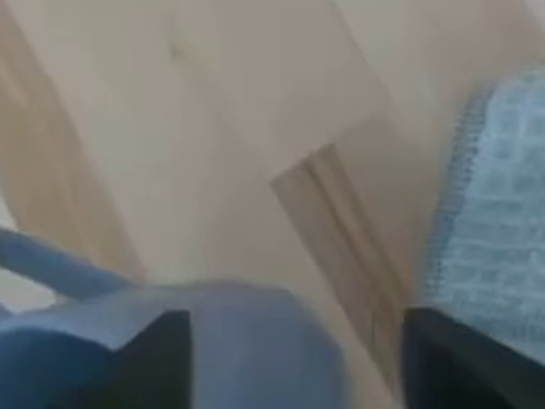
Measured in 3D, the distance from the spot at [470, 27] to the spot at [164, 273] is 120 millimetres.
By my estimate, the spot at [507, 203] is 202 millimetres from the camera.
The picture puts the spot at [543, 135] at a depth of 195 millimetres.
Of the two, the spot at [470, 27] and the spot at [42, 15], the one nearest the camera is the spot at [470, 27].
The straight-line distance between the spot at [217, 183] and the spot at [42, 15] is 86 millimetres.
